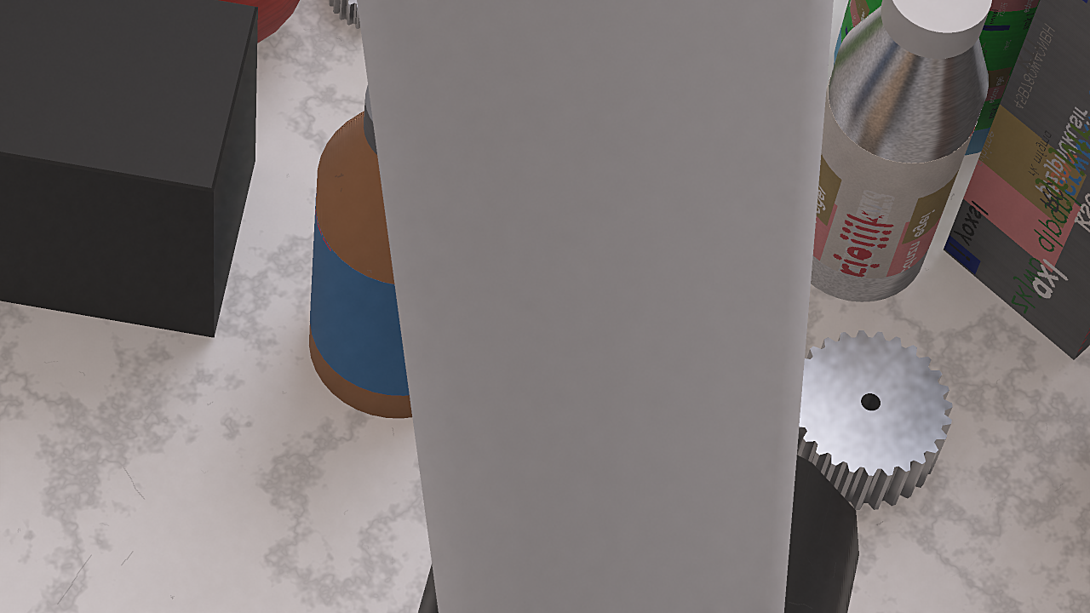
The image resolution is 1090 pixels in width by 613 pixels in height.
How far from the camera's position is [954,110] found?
90.7 centimetres

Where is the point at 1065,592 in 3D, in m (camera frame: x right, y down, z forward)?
(0.159, 0.087, 0.947)

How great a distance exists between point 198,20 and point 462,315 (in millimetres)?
361

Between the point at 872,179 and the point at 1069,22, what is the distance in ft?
0.274

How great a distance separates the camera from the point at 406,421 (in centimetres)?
95.6

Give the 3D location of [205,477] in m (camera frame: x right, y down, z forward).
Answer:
(-0.103, 0.052, 0.940)

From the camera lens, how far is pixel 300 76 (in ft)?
3.335

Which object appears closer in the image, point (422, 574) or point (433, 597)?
point (433, 597)

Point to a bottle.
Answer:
(895, 141)

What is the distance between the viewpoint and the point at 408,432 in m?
0.954

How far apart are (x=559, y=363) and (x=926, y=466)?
38.9 centimetres

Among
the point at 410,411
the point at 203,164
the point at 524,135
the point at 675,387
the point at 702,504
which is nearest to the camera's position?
the point at 524,135

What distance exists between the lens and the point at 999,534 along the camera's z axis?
95.5cm

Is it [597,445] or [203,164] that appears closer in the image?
[597,445]

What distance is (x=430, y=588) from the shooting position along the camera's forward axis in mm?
804

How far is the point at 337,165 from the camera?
876 millimetres

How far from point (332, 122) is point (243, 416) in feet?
0.369

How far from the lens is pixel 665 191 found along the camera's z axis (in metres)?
0.531
